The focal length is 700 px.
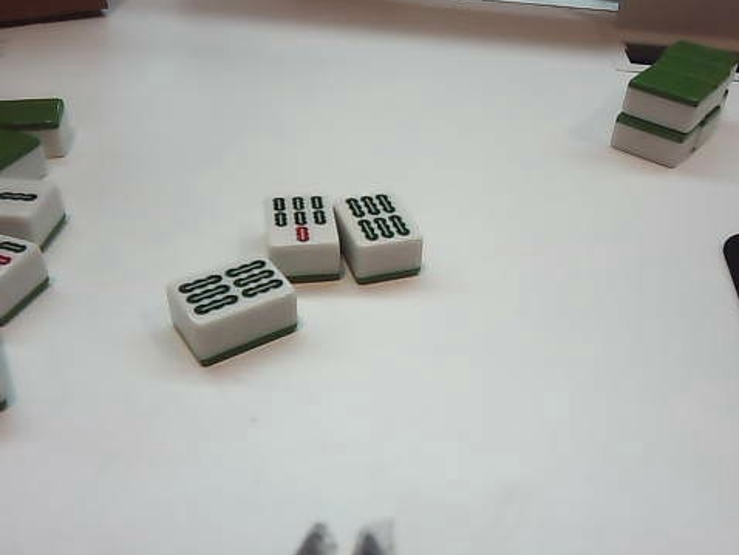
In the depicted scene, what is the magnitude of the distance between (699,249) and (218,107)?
320mm

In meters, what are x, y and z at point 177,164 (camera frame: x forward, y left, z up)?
(0.423, 0.113, 0.067)

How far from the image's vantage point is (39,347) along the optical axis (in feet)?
0.978

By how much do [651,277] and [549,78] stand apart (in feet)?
0.841

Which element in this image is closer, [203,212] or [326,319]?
[326,319]

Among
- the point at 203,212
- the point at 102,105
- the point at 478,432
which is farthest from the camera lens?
the point at 102,105

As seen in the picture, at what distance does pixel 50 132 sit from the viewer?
1.363 feet

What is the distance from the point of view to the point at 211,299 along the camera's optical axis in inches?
11.42

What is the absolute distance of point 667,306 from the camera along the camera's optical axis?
0.325 metres

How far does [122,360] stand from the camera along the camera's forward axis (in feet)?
0.961

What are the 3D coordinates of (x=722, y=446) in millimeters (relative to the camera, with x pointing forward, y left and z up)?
(260, -134, -64)

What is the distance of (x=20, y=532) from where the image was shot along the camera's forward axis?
9.05 inches

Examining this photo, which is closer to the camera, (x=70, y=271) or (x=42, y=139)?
(x=70, y=271)

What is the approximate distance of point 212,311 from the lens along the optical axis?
0.932 ft

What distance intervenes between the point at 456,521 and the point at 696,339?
149 mm

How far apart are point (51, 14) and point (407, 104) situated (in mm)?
313

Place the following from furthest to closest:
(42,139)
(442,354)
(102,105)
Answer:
(102,105) → (42,139) → (442,354)

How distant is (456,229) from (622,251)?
0.087 m

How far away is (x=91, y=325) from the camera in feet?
1.015

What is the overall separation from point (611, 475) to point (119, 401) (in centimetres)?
18.6

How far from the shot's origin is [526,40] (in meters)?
0.610

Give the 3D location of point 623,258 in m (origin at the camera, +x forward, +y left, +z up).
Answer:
(0.355, -0.131, 0.010)
